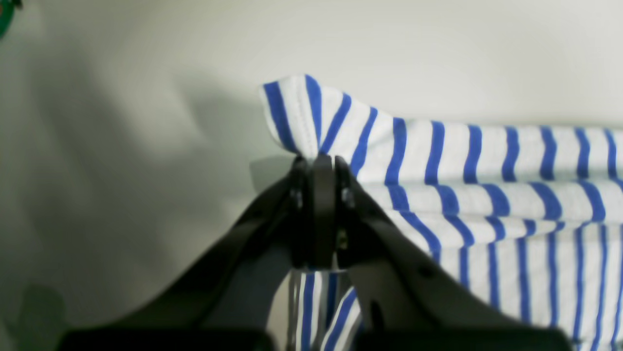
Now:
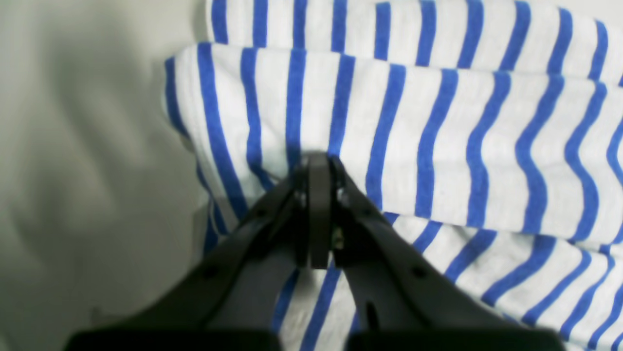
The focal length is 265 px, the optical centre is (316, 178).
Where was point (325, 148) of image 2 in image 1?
hidden
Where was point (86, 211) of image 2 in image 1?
hidden
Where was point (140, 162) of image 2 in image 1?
hidden
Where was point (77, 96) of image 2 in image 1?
[212, 201]
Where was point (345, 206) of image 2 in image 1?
on the gripper
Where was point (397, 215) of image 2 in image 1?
hidden
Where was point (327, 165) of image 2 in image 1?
on the gripper
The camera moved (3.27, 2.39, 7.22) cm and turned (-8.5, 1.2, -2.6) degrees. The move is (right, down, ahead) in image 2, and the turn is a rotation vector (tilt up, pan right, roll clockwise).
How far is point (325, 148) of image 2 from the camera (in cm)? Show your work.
In image 1: hidden, so can't triangulate
Depth by eye ≈ 12.5 cm
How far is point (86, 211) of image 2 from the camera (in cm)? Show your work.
In image 1: hidden, so can't triangulate
Depth by eye ≈ 13.1 cm
